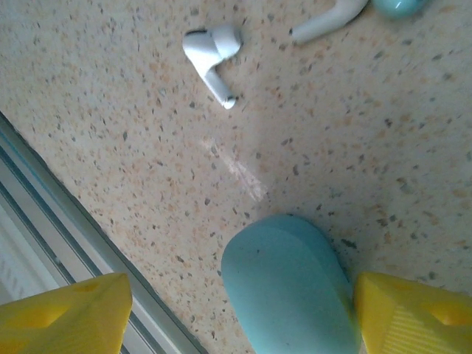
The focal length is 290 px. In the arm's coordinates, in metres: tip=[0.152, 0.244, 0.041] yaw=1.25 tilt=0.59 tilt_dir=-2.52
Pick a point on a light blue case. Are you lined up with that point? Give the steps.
Light blue case: pixel (288, 287)
Going straight down, the gripper lands at: (248, 280)
Offset right in the image: about 0.014 m
Offset up in the image: about -0.001 m
Image right, in the arm's axes = (cos(yaw), sin(yaw)) = (cos(1.25), sin(1.25)) = (0.315, 0.949)
Image up, in the arm's axes = (-sin(yaw), cos(yaw)) = (-0.949, 0.315)
Move = offset right * image right + offset up * image up = 0.014 * (0.315, 0.949) + (-0.001) * (-0.949, 0.315) = (0.005, 0.013) m
New position = tip + move = (0.152, 0.244) + (0.005, 0.013) = (0.157, 0.257) m
Length of the move = sqrt(0.005^2 + 0.013^2) = 0.014 m
Lined up (within 0.02 m)? 0.014 < 0.02, so yes
